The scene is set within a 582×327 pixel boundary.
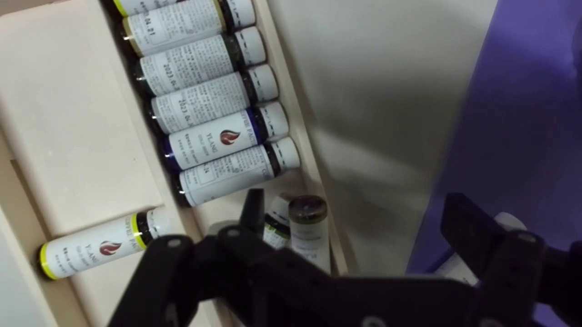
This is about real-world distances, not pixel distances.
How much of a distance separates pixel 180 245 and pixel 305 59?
6.55 inches

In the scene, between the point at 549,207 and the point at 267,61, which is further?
the point at 549,207

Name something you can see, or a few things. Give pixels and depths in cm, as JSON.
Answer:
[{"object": "yellow-banded bottle", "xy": [97, 248], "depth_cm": 19.6}]

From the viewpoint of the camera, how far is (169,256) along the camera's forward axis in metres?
0.101

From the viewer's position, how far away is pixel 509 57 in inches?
10.16

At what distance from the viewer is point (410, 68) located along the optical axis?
0.807 feet

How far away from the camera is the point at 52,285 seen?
20.1cm

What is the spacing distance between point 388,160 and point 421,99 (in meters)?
0.052

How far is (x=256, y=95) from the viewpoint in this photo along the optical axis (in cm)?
20.8

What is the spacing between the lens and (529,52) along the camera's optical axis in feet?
0.854

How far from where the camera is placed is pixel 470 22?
250 mm

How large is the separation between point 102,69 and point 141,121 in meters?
0.047

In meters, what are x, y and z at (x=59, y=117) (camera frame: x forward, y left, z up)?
(0.206, 0.144, 0.029)

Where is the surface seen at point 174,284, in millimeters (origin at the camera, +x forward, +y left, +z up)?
(90, 32, -32)

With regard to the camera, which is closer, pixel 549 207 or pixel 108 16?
pixel 108 16

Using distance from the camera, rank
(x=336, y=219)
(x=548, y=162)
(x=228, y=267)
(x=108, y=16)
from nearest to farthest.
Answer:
1. (x=228, y=267)
2. (x=108, y=16)
3. (x=336, y=219)
4. (x=548, y=162)

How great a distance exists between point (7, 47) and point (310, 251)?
217mm

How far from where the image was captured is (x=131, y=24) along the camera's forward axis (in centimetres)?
19.1
